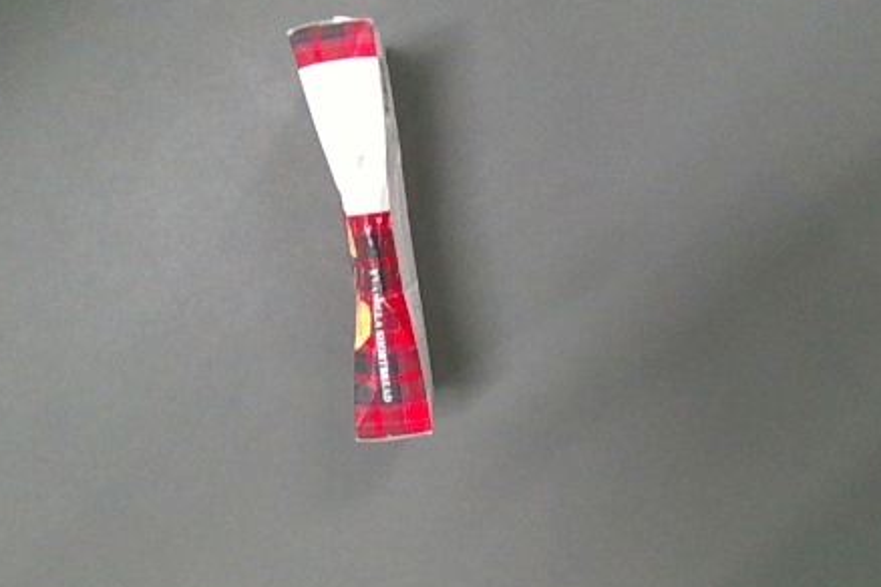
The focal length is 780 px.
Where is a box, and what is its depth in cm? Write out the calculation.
Location: (375, 256)
Endpoints: (333, 19), (402, 437)
Size in the image = √((402 − 333)² + (437 − 19)²) = 424 px
True size ≈ 21.0 cm
Depth = focal length × true size ÷ size in the image = 780 × 21.0 ÷ 424 = 38.6 cm
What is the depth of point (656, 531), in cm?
55.7
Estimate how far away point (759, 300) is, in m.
0.520
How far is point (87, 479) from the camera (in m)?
0.520
